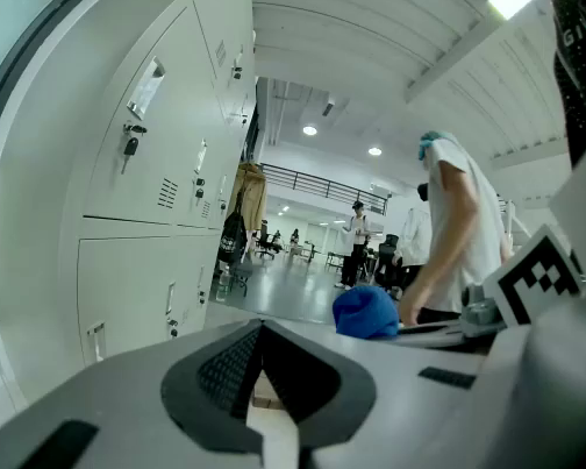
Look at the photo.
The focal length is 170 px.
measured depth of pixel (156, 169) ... 26 centimetres.
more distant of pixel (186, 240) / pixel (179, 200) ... Pixel (186, 240).
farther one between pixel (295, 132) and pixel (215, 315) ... Pixel (295, 132).
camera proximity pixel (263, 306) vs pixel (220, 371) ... Pixel (220, 371).
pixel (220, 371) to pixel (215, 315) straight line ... 163 centimetres.
